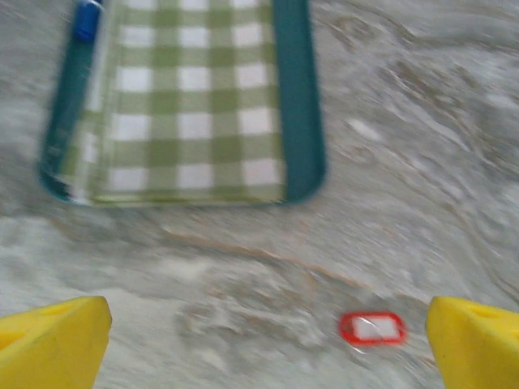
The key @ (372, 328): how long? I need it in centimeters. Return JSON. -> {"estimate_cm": 5.0}
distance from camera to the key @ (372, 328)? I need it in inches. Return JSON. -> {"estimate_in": 9.0}
